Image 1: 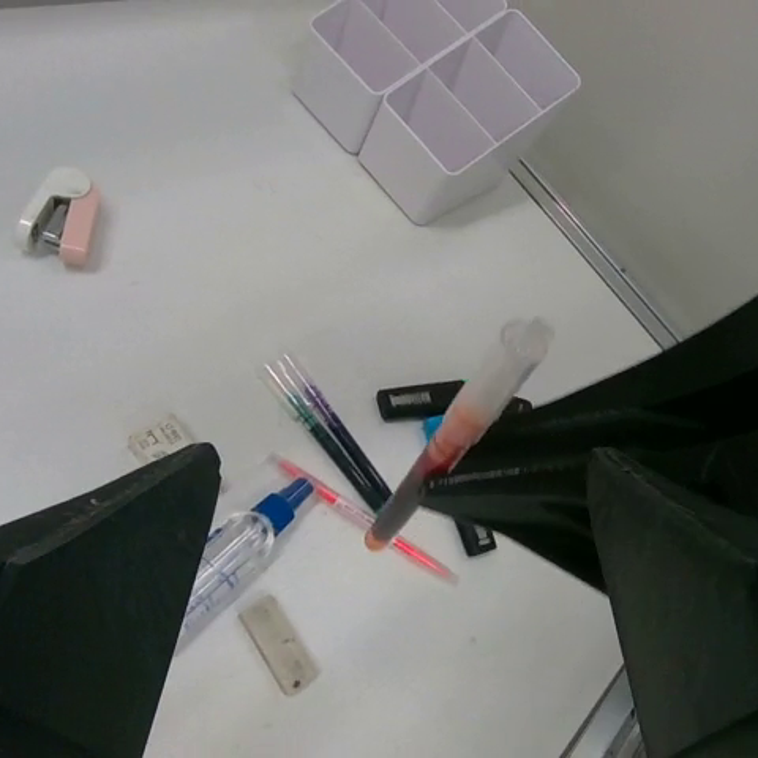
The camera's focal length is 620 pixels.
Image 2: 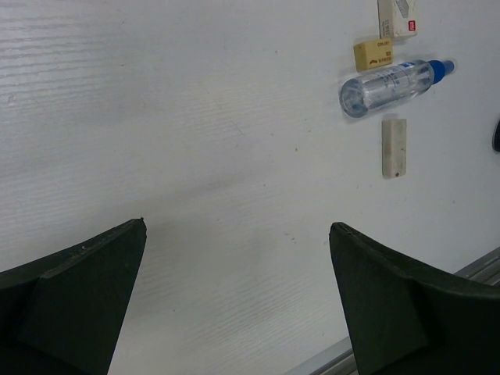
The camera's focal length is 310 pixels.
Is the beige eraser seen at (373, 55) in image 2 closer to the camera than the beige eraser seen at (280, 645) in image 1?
Yes
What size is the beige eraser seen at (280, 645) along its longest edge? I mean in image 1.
Around 5.6cm
